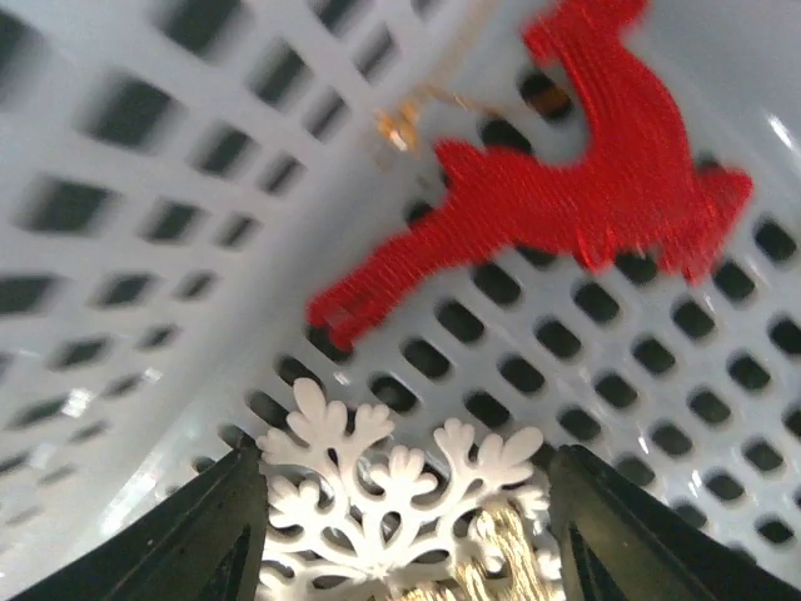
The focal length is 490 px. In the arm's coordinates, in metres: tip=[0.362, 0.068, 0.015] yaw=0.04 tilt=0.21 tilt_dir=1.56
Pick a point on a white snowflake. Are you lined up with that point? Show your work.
White snowflake: at (394, 506)
Where the gripper would land: (409, 472)
Offset right in the picture ≈ -0.003 m
Offset up in the picture ≈ -0.008 m
Picture right, in the arm's axes = (cos(yaw), sin(yaw)) = (cos(0.04), sin(0.04)) = (0.999, 0.040)
Picture up, in the arm's axes = (-sin(yaw), cos(yaw)) = (-0.040, 0.999)
Move = offset right × picture right + offset up × picture up = -0.003 × (0.999, 0.040) + (-0.008) × (-0.040, 0.999) = (-0.003, -0.008) m
Goal = tip + move = (0.362, 0.068) + (-0.003, -0.008) = (0.359, 0.060) m
Distance to move = √((-0.003)² + (-0.008)²) = 0.009 m
Lined up (within 0.02 m)? 0.009 < 0.02, so yes
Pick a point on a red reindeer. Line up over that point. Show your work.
Red reindeer: at (588, 202)
Where the gripper would land: (409, 472)
Offset right in the picture ≈ 0.030 m
Offset up in the picture ≈ 0.051 m
Picture right, in the arm's axes = (cos(yaw), sin(yaw)) = (cos(0.04), sin(0.04)) = (0.999, 0.040)
Picture up, in the arm's axes = (-sin(yaw), cos(yaw)) = (-0.040, 0.999)
Move = offset right × picture right + offset up × picture up = 0.030 × (0.999, 0.040) + 0.051 × (-0.040, 0.999) = (0.028, 0.052) m
Goal = tip + move = (0.362, 0.068) + (0.028, 0.052) = (0.390, 0.120) m
Distance to move = √(0.028² + 0.052²) = 0.059 m
Lined up to begin with (within 0.02 m)? 0.059 ≥ 0.02, so no
